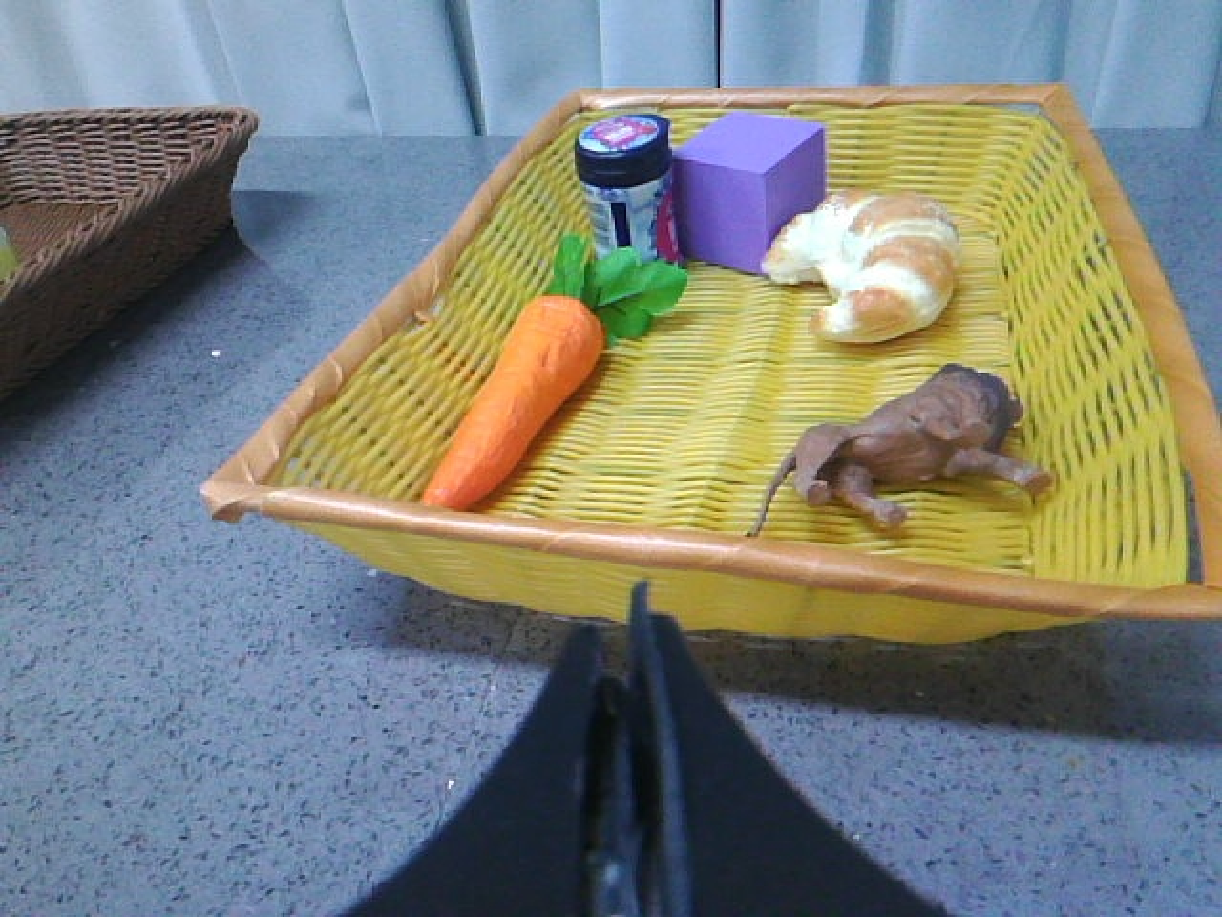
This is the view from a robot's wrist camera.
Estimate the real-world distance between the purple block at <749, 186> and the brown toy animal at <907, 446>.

About 185 millimetres

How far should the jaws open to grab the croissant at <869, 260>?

About 95 millimetres

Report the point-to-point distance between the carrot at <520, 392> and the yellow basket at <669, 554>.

About 149 millimetres

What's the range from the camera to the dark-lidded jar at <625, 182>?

About 455 millimetres

